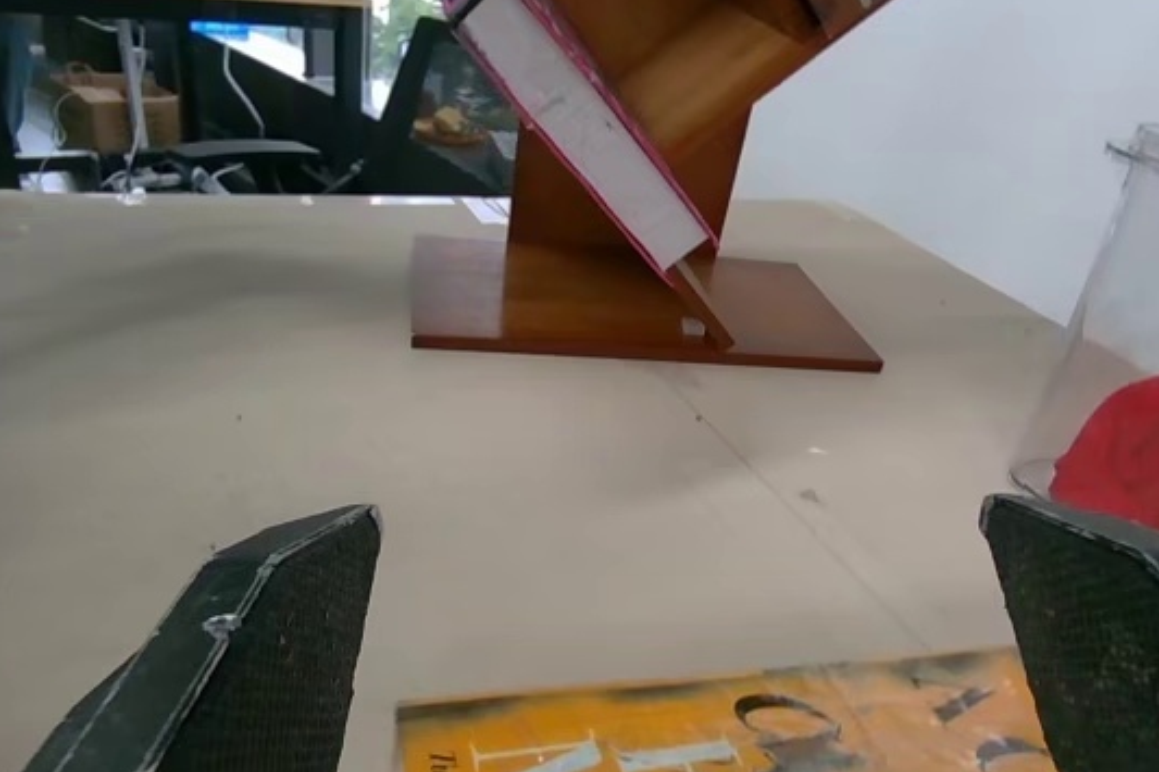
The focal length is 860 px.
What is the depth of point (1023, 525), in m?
0.091
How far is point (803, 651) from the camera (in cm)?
32.6
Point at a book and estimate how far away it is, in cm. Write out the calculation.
Pixel: (503, 16)
Edge pixels: (519, 110), (590, 60)
Apparent size = sqrt((590 - 519)^2 + (110 - 60)^2) = 87 px
Physical size: about 3.4 cm
Distance = focal length * physical size / apparent size = 860 * 3.4 / 87 = 33.6 cm
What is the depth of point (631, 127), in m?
0.365
